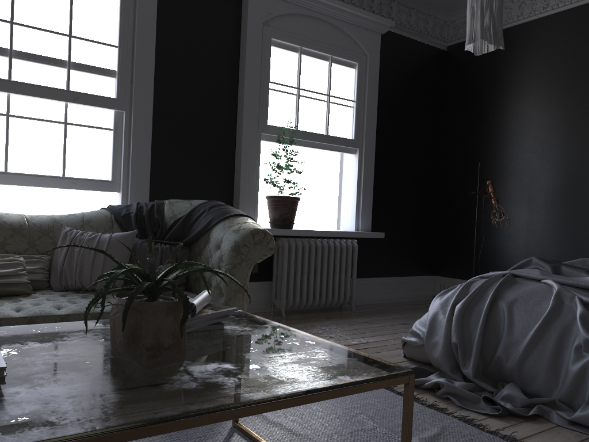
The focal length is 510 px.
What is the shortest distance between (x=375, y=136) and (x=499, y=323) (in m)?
3.46

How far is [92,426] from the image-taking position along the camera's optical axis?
1040 mm

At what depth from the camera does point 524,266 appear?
3.92 m

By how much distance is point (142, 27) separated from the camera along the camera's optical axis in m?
4.54

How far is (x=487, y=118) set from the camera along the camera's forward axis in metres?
6.54

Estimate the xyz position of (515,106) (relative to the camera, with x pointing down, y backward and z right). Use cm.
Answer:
(-153, -623, 269)

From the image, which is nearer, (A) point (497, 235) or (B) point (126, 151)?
(B) point (126, 151)

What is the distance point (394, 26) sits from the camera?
6.17 meters

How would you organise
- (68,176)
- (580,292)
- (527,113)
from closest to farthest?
(580,292) → (68,176) → (527,113)

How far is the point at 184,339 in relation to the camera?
151 cm

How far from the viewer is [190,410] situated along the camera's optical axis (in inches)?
45.3

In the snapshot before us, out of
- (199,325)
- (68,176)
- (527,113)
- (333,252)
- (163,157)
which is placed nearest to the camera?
(199,325)

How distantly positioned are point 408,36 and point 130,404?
21.3 ft

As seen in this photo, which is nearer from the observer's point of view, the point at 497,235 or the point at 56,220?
the point at 56,220

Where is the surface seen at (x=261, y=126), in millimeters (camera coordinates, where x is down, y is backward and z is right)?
(-1087, -5317, -345)

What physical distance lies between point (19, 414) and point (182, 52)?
4393mm

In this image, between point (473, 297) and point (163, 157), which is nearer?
point (473, 297)

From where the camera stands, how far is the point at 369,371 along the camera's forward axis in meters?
1.52

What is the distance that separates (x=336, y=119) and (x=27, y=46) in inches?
126

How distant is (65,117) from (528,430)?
4.07m

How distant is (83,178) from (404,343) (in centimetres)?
299

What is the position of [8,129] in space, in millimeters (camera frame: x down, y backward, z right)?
(-813, -4069, -2279)

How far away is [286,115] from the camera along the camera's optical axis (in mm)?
5519
